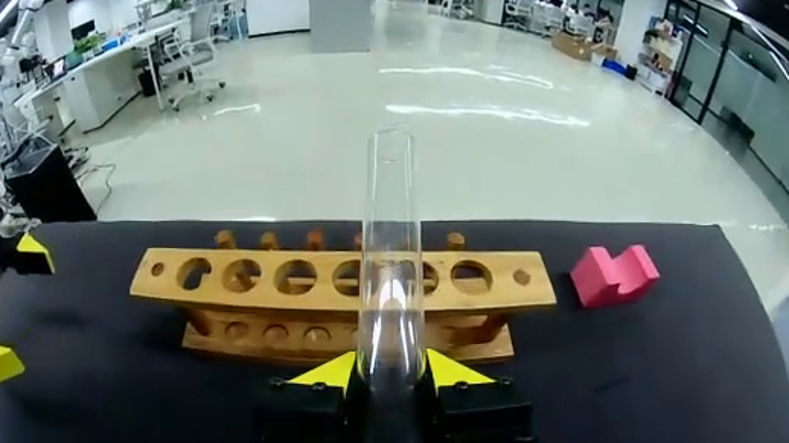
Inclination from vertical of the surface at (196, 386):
90 degrees
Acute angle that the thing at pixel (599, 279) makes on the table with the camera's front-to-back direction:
82 degrees
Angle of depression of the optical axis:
44 degrees
